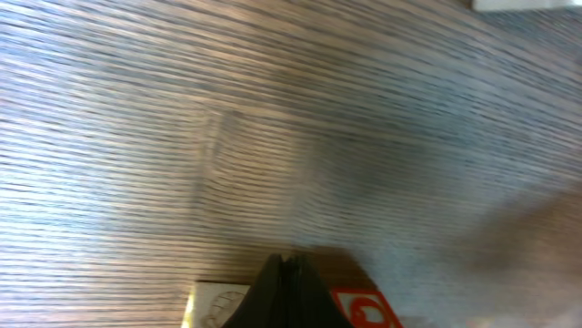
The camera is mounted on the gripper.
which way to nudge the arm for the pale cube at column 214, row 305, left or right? Left
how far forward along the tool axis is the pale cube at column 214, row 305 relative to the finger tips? About 0.7 centimetres
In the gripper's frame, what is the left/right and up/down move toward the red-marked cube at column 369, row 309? Right 3.6 centimetres, then down 4.6 centimetres
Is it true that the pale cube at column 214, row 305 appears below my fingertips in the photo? Yes
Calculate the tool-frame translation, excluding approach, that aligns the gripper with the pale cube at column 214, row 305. Left 2.9 centimetres, then down 2.6 centimetres
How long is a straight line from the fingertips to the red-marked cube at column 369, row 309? About 6.3 centimetres
